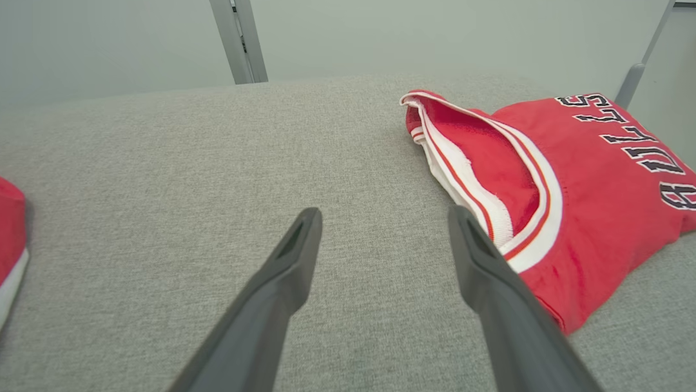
Relative to the camera, the surface at 568,193 sits at a depth of 19.2 cm.
In terms of distance to the camera, between the metal post at 235,18 and the jersey at 606,198 the larger belongs to the metal post.
The photo places the surface at 367,229 at a depth of 20.6 cm.
The range from the camera to the surface at 49,210 is 23.5 cm.
Measured point to point, the surface at 102,73 and the jersey at 606,198 are 89.6 cm apart.
The surface at 102,73 lies at roughly 69.7 cm from the camera.
The surface at 454,323 has a depth from the camera of 16.1 cm.
